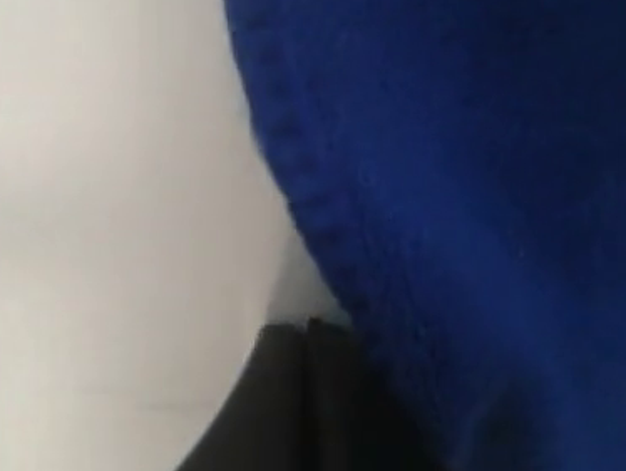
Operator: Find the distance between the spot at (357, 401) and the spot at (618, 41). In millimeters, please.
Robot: approx. 55 mm
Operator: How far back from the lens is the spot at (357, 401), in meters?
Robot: approx. 0.094 m
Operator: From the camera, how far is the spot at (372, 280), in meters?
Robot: approx. 0.112 m
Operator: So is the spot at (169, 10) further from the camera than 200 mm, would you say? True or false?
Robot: false
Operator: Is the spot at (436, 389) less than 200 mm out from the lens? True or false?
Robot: true
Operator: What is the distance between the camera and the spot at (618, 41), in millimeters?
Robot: approx. 103 mm
